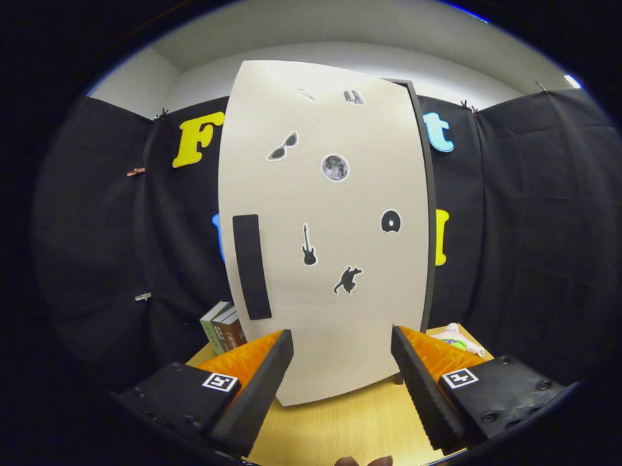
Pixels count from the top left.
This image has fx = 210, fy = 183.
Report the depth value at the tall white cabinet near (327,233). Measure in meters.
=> about 0.31 meters
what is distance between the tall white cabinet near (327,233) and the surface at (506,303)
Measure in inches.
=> about 47 inches
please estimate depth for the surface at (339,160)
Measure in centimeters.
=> about 30 centimeters
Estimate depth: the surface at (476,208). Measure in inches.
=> about 37 inches
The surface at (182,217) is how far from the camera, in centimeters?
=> about 80 centimeters
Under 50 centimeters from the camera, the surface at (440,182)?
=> no
